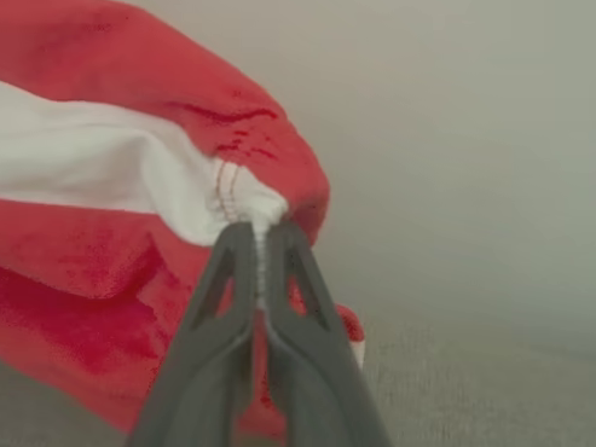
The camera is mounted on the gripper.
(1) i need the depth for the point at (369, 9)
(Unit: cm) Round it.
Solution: Relative to the camera, the point at (369, 9) sits at a depth of 33 centimetres.
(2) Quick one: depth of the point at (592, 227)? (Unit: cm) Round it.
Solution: Looking through the camera, the point at (592, 227) is about 36 centimetres away.
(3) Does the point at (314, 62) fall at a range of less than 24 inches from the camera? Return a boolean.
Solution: True
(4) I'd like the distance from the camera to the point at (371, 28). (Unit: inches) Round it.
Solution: Along the camera's viewing axis, the point at (371, 28) is 13 inches out.
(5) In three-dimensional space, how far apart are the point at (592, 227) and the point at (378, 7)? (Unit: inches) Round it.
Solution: The segment joining the point at (592, 227) and the point at (378, 7) has a length of 7 inches.
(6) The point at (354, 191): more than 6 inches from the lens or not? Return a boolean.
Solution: True
